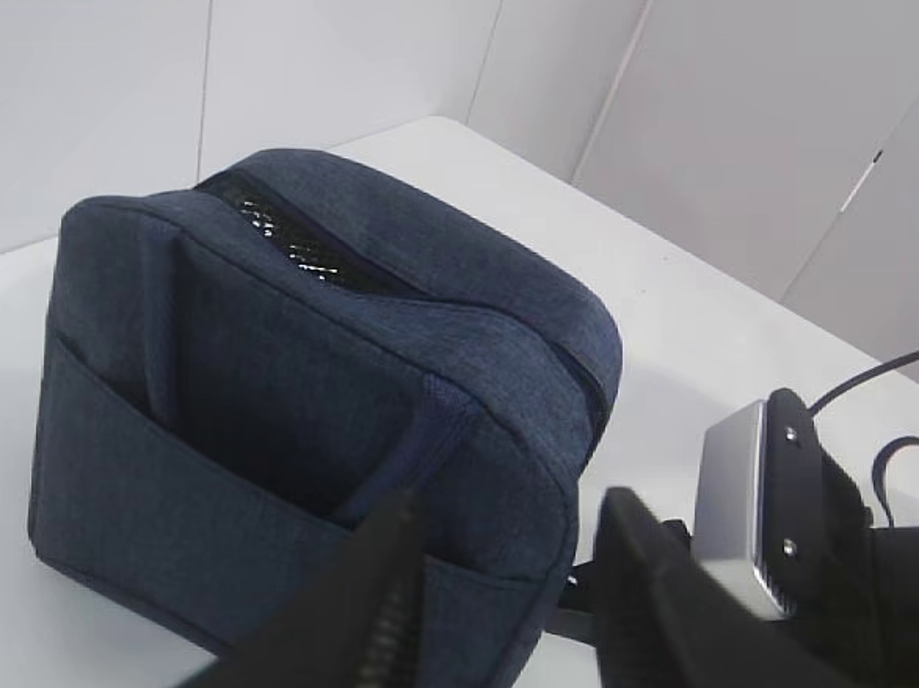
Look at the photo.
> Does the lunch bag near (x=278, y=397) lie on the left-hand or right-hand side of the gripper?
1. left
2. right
1
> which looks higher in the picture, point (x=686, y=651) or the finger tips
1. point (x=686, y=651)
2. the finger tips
2
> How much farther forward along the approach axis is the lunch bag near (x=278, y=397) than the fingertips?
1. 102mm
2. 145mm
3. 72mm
2
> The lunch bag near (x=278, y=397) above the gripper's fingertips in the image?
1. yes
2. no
1
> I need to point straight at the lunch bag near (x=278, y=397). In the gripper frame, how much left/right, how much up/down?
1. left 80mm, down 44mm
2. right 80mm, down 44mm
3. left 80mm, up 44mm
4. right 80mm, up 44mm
1
